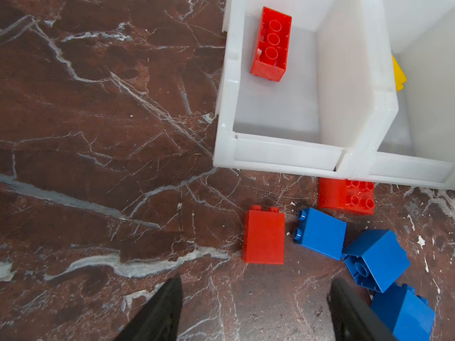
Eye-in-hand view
If only the left half of the picture were kept, would the blue brick at x=320, y=232 be cropped out?
yes
Someone sees this photo reflected in a mirror. Which half, right or left, should they look at to find the blue brick at x=320, y=232?
left
To grab the small red lego at x=343, y=195, should the gripper move toward the right or left side of the image?
right
